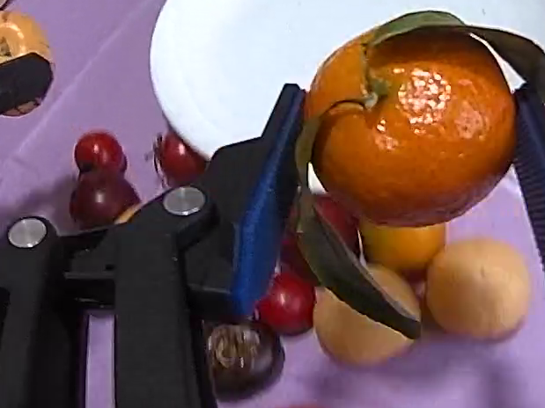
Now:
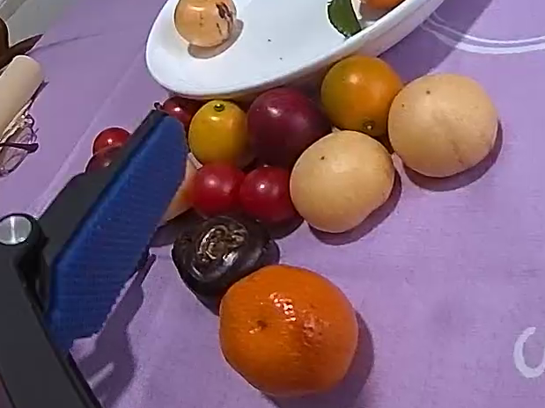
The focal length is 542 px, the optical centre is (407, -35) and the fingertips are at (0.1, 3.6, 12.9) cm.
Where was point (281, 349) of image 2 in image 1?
out of view
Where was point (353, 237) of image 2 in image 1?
[365, 370]
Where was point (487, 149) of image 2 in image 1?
[515, 321]
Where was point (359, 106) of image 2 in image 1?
[403, 255]
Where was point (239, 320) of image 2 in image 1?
out of view
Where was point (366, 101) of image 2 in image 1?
[411, 251]
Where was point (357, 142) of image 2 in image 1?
[388, 282]
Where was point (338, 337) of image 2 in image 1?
out of view
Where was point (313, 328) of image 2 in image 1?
out of view
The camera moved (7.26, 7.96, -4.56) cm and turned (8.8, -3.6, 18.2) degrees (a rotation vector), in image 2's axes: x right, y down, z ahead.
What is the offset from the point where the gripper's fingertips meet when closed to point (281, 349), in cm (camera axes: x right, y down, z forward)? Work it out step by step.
Same point in image 1: out of view, so can't triangulate
Depth ≈ 12.9 cm
Right of the camera ≈ -3.8 cm
Down from the camera ≈ 11.5 cm
From the fingertips = (right, down, depth) − fingertips = (-3.8, 11.5, 12.9) − (0.1, 3.6, 12.9) = (-3.9, 7.9, 0.0) cm
If I closed now, would that point be between the fingertips? no
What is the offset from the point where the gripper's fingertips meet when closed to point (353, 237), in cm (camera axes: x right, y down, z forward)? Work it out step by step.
Same point in image 1: (365, 370)
Lens distortion: too large to triangulate
Depth ≈ 20.0 cm
Right of the camera ≈ -2.2 cm
Down from the camera ≈ 11.1 cm
From the fingertips = (right, down, depth) − fingertips = (-2.2, 11.1, 20.0) − (0.1, 3.6, 12.9) = (-2.3, 7.5, 7.1) cm
If I closed now, would that point be between the fingertips? no
